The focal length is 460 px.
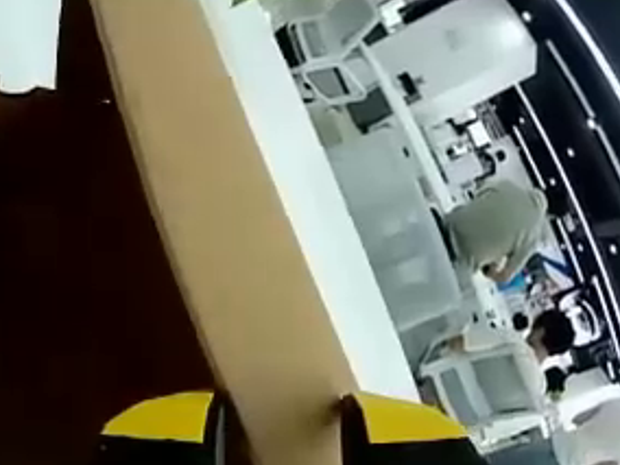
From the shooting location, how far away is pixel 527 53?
434.8cm

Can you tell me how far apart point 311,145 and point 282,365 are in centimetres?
88.9

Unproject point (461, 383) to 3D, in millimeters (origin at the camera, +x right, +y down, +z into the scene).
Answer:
(742, 735, 2076)

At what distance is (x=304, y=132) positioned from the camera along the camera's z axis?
0.977 metres

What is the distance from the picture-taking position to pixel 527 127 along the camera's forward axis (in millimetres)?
4904

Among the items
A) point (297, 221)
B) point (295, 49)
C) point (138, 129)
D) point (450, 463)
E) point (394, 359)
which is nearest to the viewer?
point (450, 463)

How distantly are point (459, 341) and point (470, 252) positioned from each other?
0.488 meters

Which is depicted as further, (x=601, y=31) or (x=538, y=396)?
(x=601, y=31)

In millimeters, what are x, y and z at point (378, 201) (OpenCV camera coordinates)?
(159, -69, 1052)

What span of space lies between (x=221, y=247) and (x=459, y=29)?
5.153 meters

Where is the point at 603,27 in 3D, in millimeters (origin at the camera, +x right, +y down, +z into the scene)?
(2736, -1752, 3266)

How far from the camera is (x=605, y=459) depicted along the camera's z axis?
1745mm

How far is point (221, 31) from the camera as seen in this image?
790mm

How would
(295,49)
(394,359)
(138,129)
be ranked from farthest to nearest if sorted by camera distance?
(295,49), (394,359), (138,129)

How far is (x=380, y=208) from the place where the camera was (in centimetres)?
104.8

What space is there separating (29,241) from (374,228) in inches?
33.62

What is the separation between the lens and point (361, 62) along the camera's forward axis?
3283 mm

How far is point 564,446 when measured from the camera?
1.876 metres

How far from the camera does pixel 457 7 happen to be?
14.649ft

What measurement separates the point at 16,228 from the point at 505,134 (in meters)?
5.493

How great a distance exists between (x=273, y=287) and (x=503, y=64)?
200.20 inches

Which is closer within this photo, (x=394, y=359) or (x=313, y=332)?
(x=313, y=332)

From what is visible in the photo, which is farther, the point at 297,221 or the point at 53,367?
the point at 297,221
